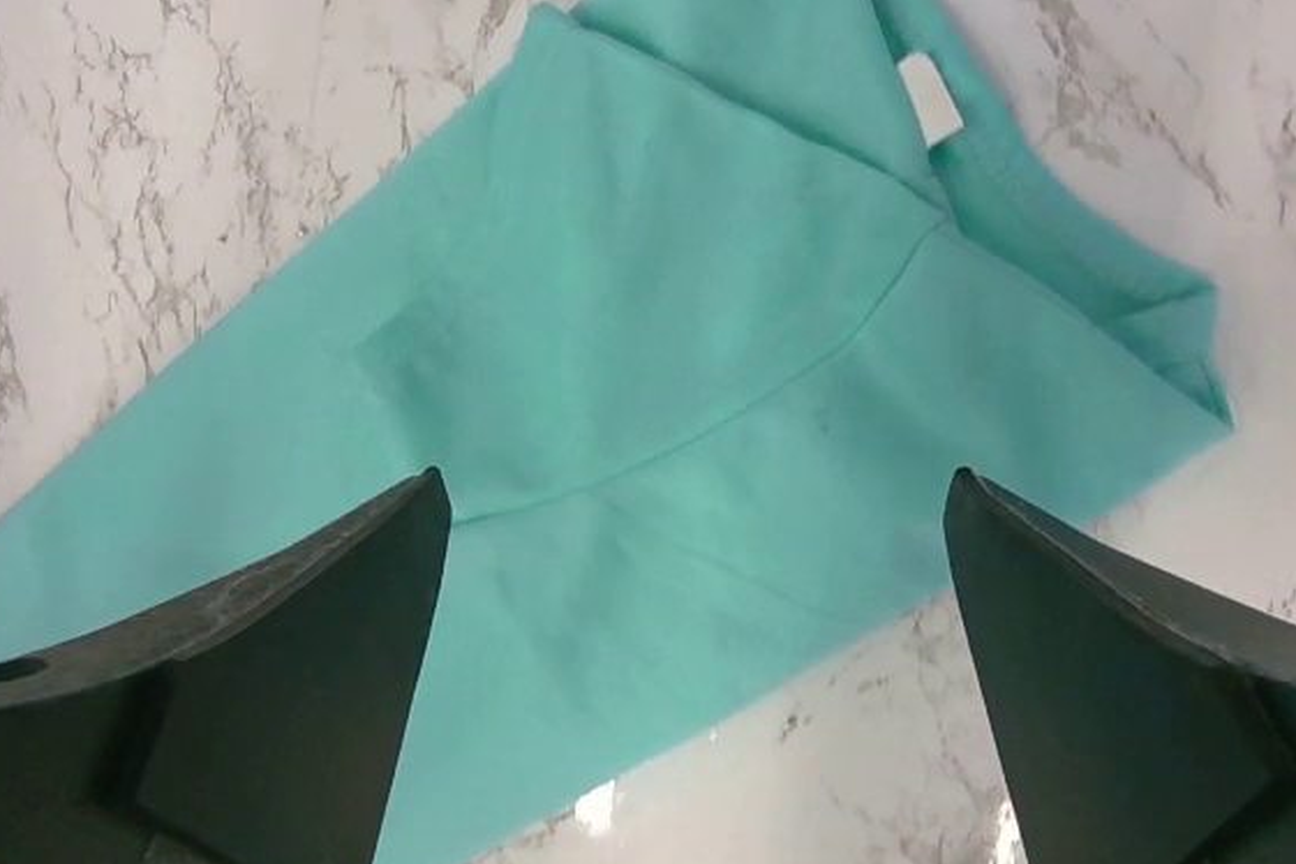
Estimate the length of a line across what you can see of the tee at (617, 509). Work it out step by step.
True span ≈ 20.9 cm
Edges: (374, 190), (759, 696)
Span in the image = √((759 - 374)² + (696 - 190)²) = 636 px
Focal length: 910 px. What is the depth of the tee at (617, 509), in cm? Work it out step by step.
Depth = focal length · true span / span in the image = 910 · 20.9 / 636 = 29.9 cm
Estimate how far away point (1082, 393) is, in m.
0.241
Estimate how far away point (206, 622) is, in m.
0.086
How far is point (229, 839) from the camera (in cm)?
8.2
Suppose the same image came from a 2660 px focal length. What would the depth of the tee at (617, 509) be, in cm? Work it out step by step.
Depth = focal length · true span / span in the image = 2660 · 20.9 / 636 = 87.4 cm
